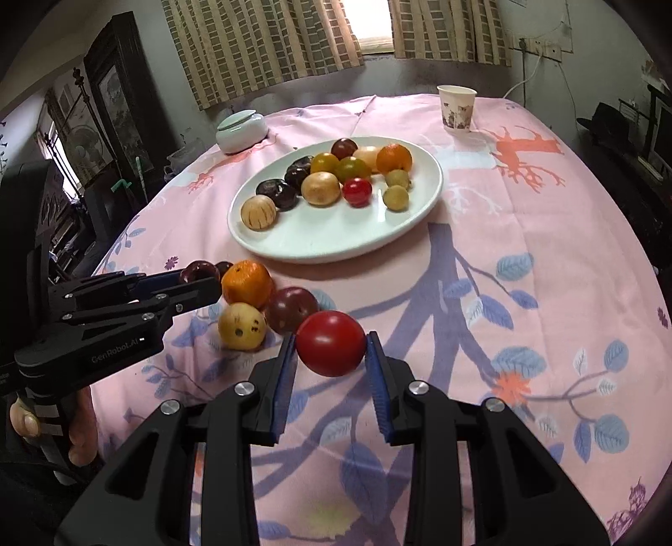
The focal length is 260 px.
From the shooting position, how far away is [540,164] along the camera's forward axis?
0.841ft

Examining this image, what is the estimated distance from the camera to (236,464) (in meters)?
0.05

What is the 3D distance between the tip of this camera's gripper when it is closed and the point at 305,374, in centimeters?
6.3

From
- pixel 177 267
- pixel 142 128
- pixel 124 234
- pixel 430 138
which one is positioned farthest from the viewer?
pixel 142 128

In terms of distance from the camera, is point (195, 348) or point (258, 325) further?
point (195, 348)

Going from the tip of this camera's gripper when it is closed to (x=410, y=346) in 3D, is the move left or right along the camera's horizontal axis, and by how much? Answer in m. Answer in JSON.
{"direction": "right", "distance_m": 0.055}

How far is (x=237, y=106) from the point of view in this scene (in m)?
1.15

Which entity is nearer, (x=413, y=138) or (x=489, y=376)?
(x=489, y=376)

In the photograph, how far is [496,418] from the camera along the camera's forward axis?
0.185 ft

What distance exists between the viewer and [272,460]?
0.447 feet

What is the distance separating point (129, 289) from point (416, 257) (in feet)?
0.77

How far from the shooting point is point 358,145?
355mm

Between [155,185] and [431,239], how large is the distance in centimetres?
186.1

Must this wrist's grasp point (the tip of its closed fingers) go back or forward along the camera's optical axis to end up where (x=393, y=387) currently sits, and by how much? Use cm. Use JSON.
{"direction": "back", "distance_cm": 5.0}

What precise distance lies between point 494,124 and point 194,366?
613 millimetres

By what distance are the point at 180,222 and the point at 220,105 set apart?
4.044ft

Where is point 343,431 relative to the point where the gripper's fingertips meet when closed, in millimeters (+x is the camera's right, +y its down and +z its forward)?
(6, 64, 15)

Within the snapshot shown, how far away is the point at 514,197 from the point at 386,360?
266 millimetres

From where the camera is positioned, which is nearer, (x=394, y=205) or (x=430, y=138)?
(x=394, y=205)

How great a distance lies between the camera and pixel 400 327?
18.6 centimetres

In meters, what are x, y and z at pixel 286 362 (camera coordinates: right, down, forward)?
(-0.018, 0.035, 0.096)

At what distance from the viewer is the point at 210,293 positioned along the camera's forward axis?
0.16 meters

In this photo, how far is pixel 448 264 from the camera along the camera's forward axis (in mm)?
209

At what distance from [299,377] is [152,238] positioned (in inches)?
15.48

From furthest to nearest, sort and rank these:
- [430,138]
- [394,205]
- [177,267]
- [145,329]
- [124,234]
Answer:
[124,234]
[430,138]
[177,267]
[394,205]
[145,329]

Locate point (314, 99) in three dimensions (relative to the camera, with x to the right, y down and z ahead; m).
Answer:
(-0.088, -0.858, 1.053)

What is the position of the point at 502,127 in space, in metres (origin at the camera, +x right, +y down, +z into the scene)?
(0.328, -0.285, 0.358)
